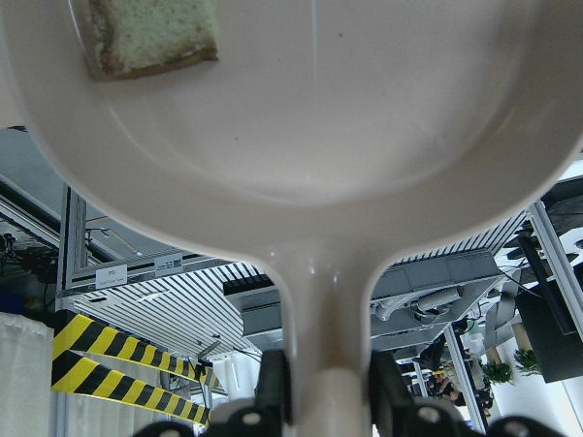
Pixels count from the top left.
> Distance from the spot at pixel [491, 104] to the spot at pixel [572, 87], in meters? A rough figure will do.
My estimate is 0.04 m.
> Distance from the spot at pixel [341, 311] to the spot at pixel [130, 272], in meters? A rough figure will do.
My estimate is 0.89 m.
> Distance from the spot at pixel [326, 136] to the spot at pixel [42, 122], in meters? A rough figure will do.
My estimate is 0.12 m.
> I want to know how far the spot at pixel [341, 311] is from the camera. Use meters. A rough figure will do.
0.15 m from the camera.
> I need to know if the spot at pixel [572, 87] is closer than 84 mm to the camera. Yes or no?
no
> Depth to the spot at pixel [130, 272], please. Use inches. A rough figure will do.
The camera is 38 in from the spot at pixel [130, 272].
